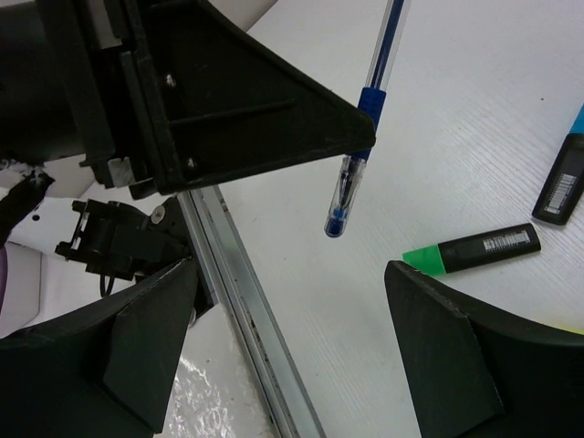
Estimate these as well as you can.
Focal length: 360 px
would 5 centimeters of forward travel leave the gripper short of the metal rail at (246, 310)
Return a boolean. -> True
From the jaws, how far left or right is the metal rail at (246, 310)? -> I'd say 5.0 centimeters to the left.
